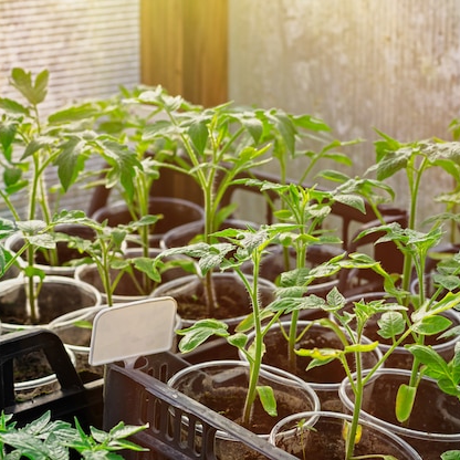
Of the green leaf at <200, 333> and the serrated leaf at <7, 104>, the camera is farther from the serrated leaf.
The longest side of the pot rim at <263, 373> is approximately 9 centimetres.
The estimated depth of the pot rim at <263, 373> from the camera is 106 centimetres.
